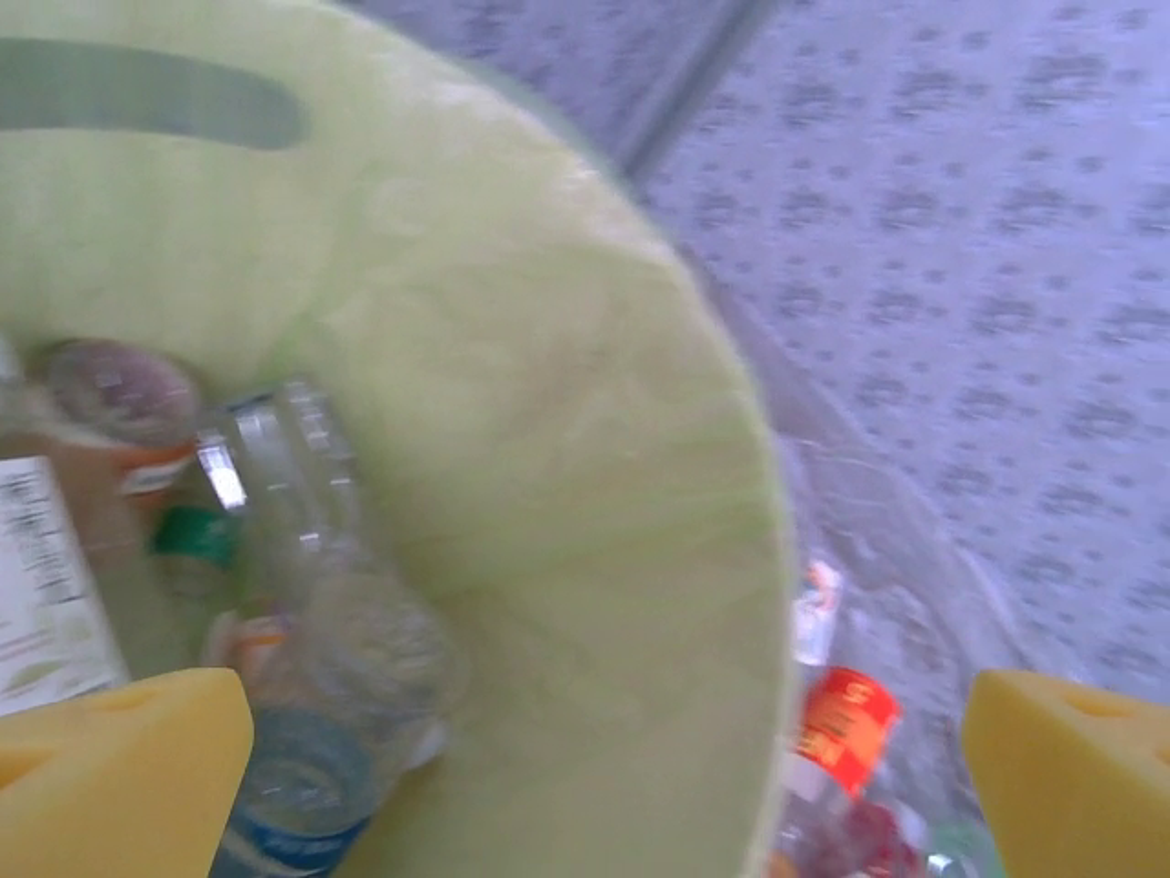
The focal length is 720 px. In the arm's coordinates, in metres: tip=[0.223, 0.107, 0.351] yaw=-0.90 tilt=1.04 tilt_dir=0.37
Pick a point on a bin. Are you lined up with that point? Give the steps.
Bin: pixel (258, 191)
Where the gripper would land if lowered straight down: (345, 795)
Offset right in the picture: about -0.072 m
Offset up in the picture: about 0.164 m
Picture right, in the arm's axes = (cos(yaw), sin(yaw)) = (cos(-0.90), sin(-0.90)) = (0.622, -0.783)
Picture up, in the arm's axes = (-sin(yaw), cos(yaw)) = (0.783, 0.622)
Move = offset right * picture right + offset up * picture up = -0.072 * (0.622, -0.783) + 0.164 * (0.783, 0.622) = (0.084, 0.158) m
Target = tip + move = (0.223, 0.107) + (0.084, 0.158) = (0.307, 0.265) m
Distance to move = sqrt(0.084^2 + 0.158^2) = 0.179 m
Lined up (within 0.02 m)? 0.179 >= 0.02, so no
